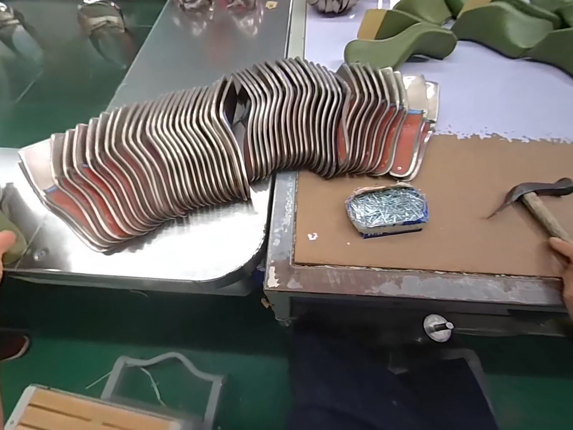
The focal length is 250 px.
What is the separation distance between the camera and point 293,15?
0.729 m

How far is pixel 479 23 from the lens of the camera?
2.320ft

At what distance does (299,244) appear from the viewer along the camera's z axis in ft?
1.369

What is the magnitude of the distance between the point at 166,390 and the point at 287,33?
1.293 metres

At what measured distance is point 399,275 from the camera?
0.393m

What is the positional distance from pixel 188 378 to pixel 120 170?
0.936 m

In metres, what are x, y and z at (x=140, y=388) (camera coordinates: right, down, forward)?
(-0.546, 0.649, 0.948)

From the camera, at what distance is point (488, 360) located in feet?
3.713

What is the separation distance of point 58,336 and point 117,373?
14.47 inches

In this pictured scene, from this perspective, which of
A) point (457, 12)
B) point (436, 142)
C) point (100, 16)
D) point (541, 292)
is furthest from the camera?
point (100, 16)

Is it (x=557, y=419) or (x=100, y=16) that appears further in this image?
(x=557, y=419)

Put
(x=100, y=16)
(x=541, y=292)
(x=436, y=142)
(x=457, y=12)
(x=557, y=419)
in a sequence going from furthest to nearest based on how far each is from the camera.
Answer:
(x=557, y=419)
(x=100, y=16)
(x=457, y=12)
(x=436, y=142)
(x=541, y=292)

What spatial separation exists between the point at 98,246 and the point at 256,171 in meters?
0.280

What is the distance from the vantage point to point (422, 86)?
51.4 cm

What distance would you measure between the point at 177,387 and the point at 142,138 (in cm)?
99.0

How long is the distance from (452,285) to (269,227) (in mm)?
297

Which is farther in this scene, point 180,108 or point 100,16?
point 100,16

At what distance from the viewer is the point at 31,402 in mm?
583

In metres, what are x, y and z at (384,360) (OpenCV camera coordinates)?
(0.378, 0.561, 0.975)

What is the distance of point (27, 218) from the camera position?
504 millimetres

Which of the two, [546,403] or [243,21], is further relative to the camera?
[546,403]

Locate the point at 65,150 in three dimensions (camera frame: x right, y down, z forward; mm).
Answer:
(-374, -110, 428)

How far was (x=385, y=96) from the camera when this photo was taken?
19.39 inches
